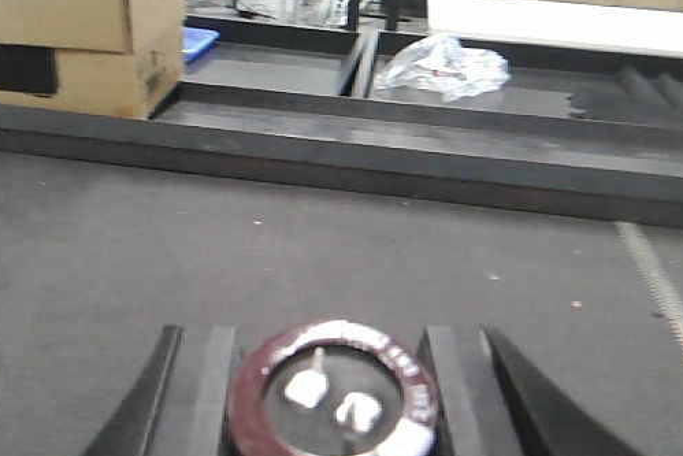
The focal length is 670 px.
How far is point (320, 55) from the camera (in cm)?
185.7
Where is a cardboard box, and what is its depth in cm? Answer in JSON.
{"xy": [29, 2], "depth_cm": 93.3}
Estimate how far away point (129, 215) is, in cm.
88.1
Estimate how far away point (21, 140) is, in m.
1.007
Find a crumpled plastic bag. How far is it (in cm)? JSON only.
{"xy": [441, 65], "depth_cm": 164.6}
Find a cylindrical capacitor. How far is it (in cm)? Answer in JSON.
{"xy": [334, 414], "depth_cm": 9.4}
